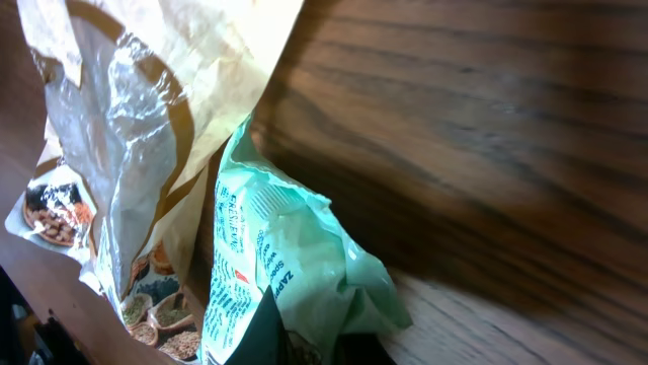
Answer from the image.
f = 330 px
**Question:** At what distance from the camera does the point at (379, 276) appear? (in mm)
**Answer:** Somewhere near 84 millimeters.

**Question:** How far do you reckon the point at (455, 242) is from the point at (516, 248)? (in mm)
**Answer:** Approximately 15 millimeters.

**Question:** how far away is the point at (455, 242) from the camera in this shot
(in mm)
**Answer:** 90 millimeters.

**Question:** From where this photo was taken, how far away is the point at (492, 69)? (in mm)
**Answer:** That's 75 millimeters.

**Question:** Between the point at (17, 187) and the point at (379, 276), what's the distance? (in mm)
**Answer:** That's roughly 408 millimeters.

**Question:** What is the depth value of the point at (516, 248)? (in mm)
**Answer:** It's roughly 82 millimeters from the lens.

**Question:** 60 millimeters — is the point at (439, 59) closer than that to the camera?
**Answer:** no

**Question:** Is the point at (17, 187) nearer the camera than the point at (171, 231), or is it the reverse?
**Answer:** Should be the point at (171, 231).

